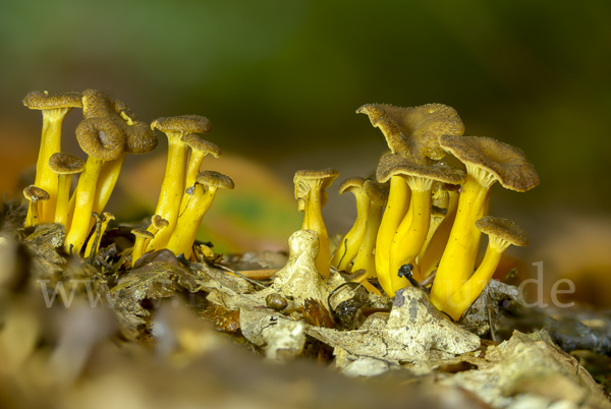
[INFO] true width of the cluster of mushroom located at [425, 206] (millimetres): 78
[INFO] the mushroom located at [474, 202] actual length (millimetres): 58
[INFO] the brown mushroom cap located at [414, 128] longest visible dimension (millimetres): 37
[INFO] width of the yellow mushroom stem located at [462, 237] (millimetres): 10
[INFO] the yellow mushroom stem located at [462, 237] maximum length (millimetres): 49
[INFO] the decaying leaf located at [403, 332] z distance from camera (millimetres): 155
